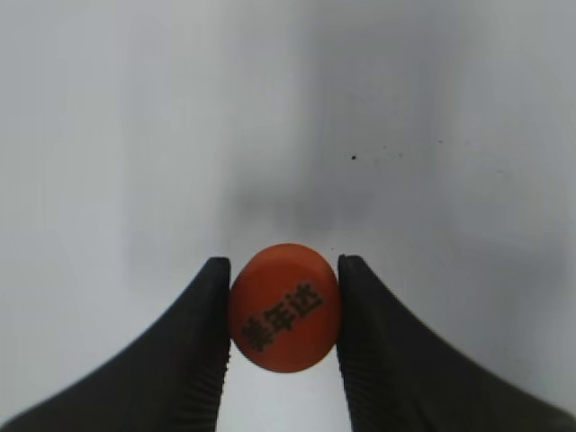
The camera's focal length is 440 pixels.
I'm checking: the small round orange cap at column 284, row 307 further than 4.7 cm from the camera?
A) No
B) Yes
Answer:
B
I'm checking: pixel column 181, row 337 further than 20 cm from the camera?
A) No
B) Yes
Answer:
A
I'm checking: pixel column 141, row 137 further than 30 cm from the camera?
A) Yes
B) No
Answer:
B
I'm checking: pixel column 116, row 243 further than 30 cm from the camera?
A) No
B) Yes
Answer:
A
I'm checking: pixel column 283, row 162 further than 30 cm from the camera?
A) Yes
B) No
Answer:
B
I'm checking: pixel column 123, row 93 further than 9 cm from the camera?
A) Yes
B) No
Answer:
A
